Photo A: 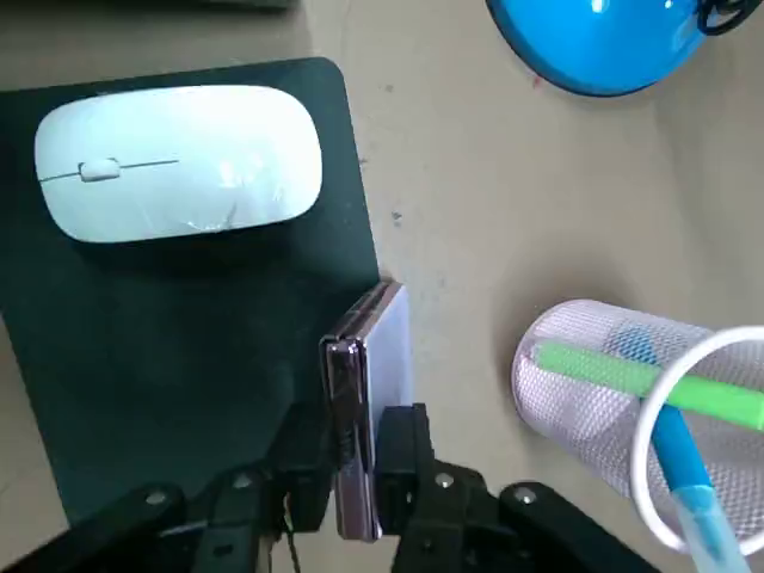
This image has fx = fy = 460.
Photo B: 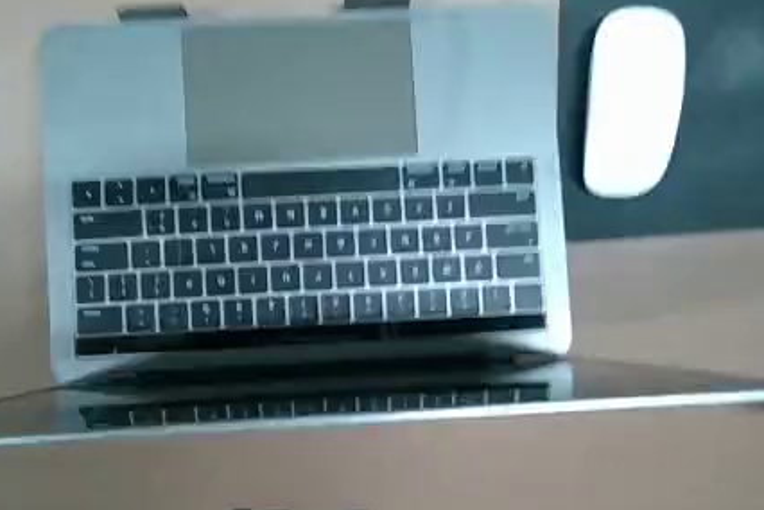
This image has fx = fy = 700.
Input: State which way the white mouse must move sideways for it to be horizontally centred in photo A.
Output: right
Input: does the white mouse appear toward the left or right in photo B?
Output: right
